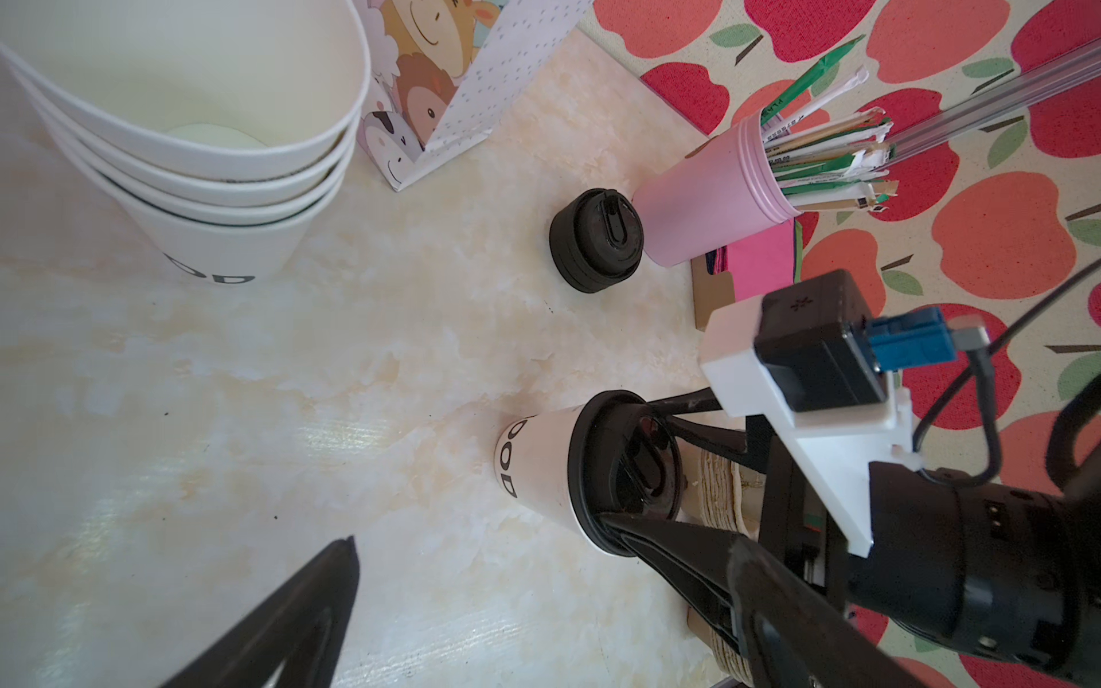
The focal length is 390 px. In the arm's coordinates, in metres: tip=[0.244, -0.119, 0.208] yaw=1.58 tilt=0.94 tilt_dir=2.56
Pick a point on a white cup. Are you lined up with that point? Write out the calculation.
White cup: at (535, 471)
Spot straight below the gripper: (357, 490)
Offset right in the image ≈ 0.089 m
Offset up in the image ≈ 0.010 m
Image right, in the arm's axes = (cos(yaw), sin(yaw)) = (cos(1.58), sin(1.58)) = (-0.009, 1.000)
Image up, in the arm's axes = (-sin(yaw), cos(yaw)) = (-1.000, -0.009)
Move = offset right × image right + offset up × image up = 0.089 × (-0.009, 1.000) + 0.010 × (-1.000, -0.009) = (-0.011, 0.089) m
Goal = tip + move = (0.244, -0.119) + (-0.011, 0.089) = (0.233, -0.030) m
Length of the move = √((-0.011)² + 0.089²) = 0.090 m
Lined up (within 0.02 m)? 0.090 ≥ 0.02, so no
